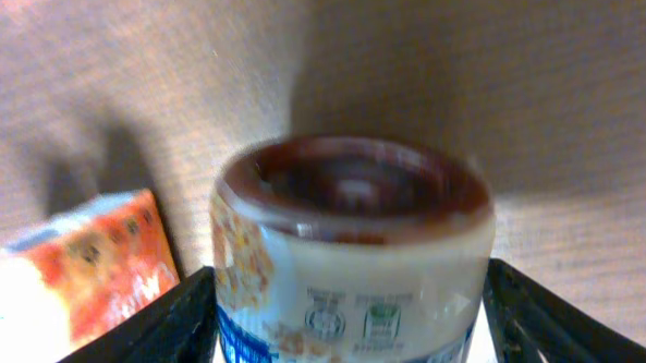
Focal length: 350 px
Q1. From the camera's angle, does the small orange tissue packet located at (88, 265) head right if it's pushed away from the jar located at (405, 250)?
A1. no

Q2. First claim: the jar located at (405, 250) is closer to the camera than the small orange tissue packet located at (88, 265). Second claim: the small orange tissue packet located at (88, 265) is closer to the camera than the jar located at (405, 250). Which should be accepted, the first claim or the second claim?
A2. the first claim

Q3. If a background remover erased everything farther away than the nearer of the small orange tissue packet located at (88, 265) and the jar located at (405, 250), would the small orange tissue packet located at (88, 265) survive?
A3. no

